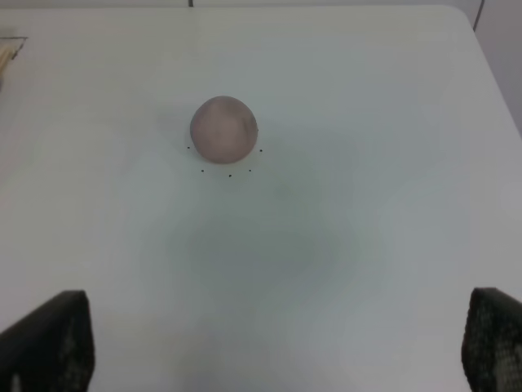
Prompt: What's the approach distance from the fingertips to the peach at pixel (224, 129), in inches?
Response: 13.7

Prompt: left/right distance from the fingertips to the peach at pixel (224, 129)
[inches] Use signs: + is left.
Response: 1.4

